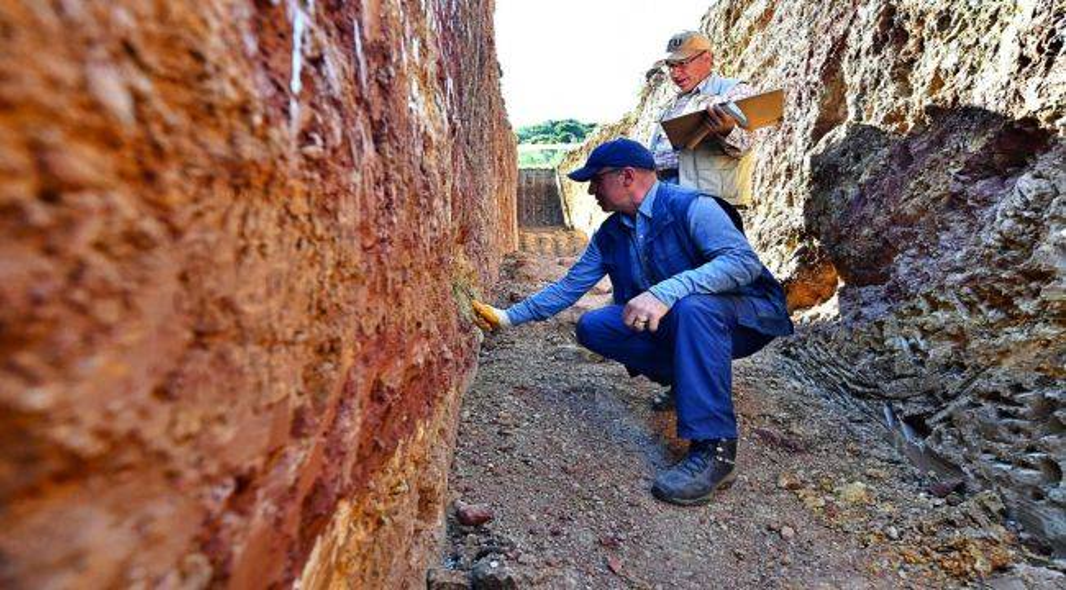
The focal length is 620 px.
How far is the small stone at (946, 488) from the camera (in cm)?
175.4
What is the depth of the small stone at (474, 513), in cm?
153.3
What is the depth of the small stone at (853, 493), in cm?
181.5
